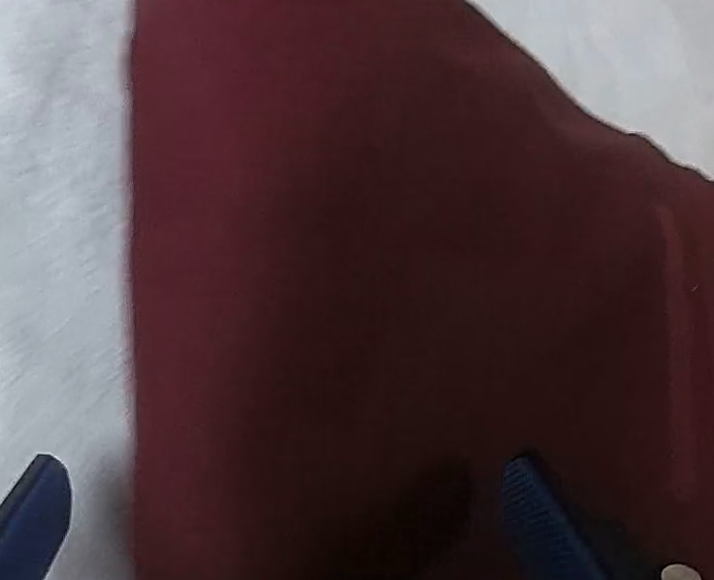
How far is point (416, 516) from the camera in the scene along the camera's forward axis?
11.6 centimetres

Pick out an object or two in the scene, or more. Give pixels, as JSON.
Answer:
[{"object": "dark maroon folded pants", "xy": [384, 312]}]

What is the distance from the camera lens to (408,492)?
116 mm

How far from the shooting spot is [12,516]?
0.079 metres

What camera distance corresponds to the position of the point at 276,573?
0.336ft

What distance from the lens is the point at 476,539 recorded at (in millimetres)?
121

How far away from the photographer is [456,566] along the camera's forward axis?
118 mm
